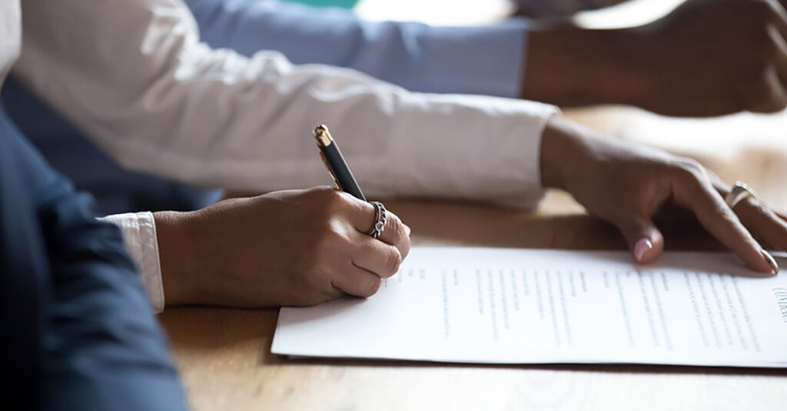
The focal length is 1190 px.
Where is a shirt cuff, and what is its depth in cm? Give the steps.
Pixel: (142, 251)
Edge pixels: (129, 213), (163, 310)
Span in the image = sqrt((163 - 129)**2 + (310 - 213)**2) = 103 px
True span ~ 5.3 cm
Distance from the camera = focal length * true span / span in the image = 1190 * 5.3 / 103 = 61.2 cm
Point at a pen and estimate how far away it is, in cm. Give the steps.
Pixel: (336, 162)
Edge pixels: (317, 126), (363, 200)
Span in the image = sqrt((363 - 317)**2 + (200 - 126)**2) = 87 px
True span ~ 4.6 cm
Distance from the camera = focal length * true span / span in the image = 1190 * 4.6 / 87 = 62.9 cm
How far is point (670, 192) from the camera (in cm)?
68.5
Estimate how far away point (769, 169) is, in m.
0.785
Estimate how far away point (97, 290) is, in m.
0.504
